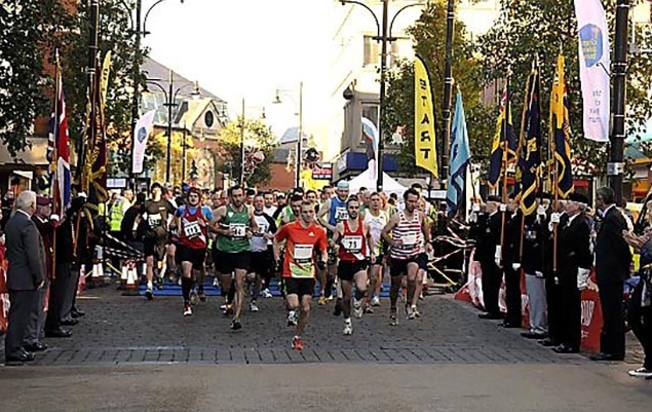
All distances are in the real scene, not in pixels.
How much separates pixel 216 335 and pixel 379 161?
727 inches

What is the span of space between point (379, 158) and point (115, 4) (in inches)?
344

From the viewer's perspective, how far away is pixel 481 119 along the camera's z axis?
3640 centimetres

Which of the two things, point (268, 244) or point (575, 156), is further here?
point (575, 156)

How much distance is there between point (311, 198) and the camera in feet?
57.1

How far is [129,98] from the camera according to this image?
35845 mm

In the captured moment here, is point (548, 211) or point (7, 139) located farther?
point (7, 139)

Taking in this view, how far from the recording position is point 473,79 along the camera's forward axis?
111 feet

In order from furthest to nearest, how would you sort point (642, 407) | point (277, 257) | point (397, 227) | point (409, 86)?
point (409, 86), point (397, 227), point (277, 257), point (642, 407)

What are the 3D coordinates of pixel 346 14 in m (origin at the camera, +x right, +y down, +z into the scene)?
(1.39, -12.95, 78.74)

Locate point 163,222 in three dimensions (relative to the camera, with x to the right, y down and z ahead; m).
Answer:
(-3.20, 0.32, 22.89)

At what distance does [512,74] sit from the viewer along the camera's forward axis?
94.7 feet

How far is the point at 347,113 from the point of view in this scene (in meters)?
74.6

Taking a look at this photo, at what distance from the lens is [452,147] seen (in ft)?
90.2

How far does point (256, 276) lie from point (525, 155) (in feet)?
17.0

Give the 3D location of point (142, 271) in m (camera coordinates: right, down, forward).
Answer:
(-3.94, 1.41, 24.88)

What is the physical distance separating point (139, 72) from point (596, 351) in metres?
21.0

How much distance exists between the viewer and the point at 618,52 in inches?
604

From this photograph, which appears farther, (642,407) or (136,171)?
(136,171)

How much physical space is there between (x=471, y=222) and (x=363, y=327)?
4982 mm

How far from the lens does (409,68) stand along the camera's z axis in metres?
41.4

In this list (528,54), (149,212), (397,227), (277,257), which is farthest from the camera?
(528,54)

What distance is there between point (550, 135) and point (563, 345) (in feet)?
10.8
